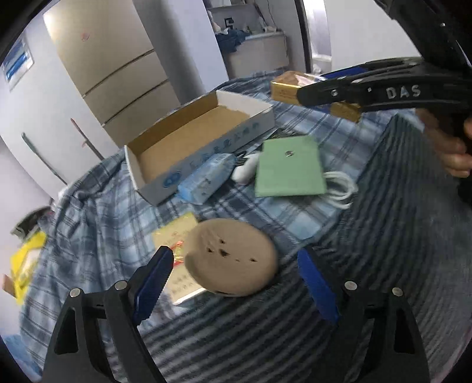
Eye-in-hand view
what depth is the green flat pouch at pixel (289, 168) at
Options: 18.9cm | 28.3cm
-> 18.9cm
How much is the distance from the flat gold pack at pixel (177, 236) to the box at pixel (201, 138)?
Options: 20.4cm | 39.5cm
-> 20.4cm
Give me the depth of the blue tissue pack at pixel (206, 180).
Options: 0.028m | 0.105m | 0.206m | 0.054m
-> 0.206m
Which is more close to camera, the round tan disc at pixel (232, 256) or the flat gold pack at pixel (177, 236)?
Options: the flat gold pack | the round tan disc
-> the round tan disc
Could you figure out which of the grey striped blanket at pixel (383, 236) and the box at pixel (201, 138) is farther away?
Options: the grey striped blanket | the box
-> the box
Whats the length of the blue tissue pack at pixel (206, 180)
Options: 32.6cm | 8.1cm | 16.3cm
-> 8.1cm
